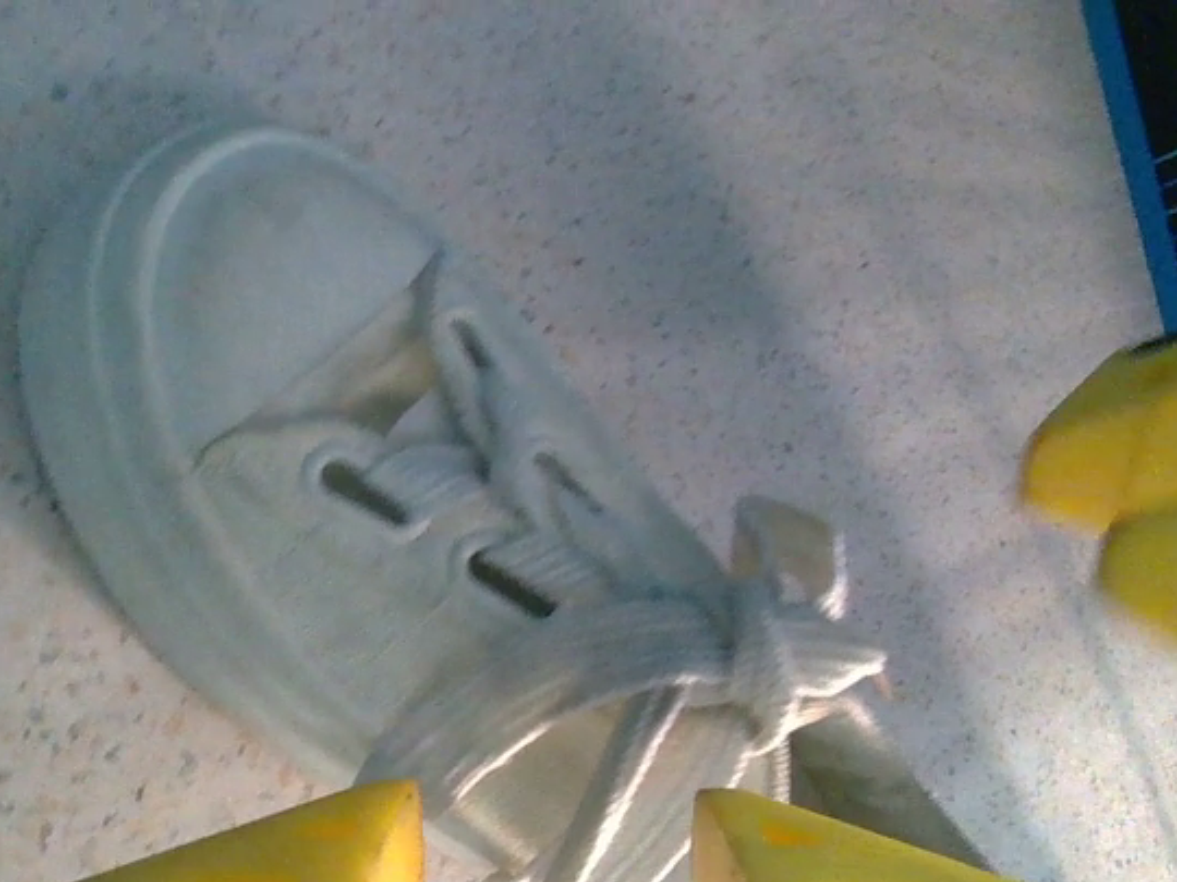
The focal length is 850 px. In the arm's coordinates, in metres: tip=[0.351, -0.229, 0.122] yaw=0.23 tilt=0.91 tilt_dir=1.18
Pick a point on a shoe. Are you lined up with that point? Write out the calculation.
Shoe: at (338, 491)
Going straight down, the gripper lands at: (252, 773)
Error right in the picture ≈ -0.003 m
Error up in the picture ≈ 0.052 m
Picture right, in the arm's axes = (cos(yaw), sin(yaw)) = (cos(0.23), sin(0.23)) = (0.974, 0.228)
Picture up, in the arm's axes = (-sin(yaw), cos(yaw)) = (-0.228, 0.974)
Move = error right × picture right + error up × picture up = -0.003 × (0.974, 0.228) + 0.052 × (-0.228, 0.974) = (-0.015, 0.050) m
Goal = tip + move = (0.351, -0.229) + (-0.015, 0.050) = (0.336, -0.179) m
Length of the move = √((-0.015)² + 0.050²) = 0.052 m
Lined up (within 0.02 m)? 0.052 ≥ 0.02, so no
